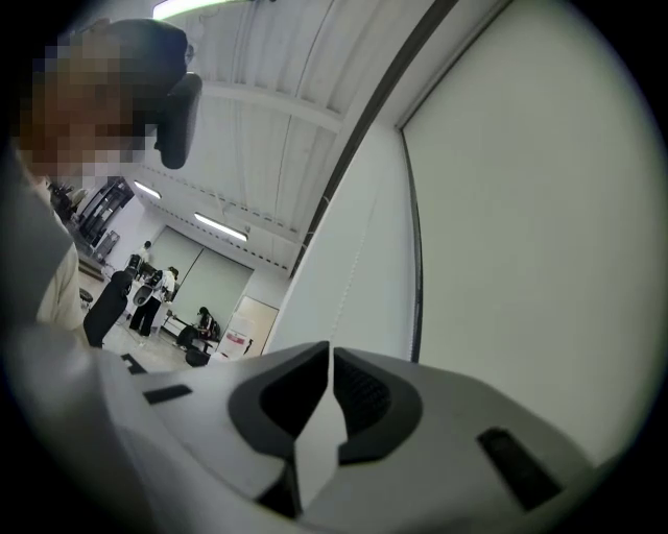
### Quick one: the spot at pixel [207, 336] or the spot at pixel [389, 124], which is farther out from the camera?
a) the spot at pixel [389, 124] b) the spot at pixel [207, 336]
b) the spot at pixel [207, 336]

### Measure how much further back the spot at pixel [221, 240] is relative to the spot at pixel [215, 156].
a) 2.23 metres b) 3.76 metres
a) 2.23 metres

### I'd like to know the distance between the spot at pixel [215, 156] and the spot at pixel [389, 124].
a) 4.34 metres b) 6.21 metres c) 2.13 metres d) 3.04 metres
c) 2.13 metres

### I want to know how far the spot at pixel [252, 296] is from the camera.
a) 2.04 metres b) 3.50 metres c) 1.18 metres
b) 3.50 metres

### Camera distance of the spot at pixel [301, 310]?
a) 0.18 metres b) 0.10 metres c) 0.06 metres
a) 0.18 metres

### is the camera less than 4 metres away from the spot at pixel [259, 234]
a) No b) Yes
b) Yes

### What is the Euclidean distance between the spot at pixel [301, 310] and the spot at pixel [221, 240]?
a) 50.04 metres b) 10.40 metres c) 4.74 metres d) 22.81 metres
c) 4.74 metres

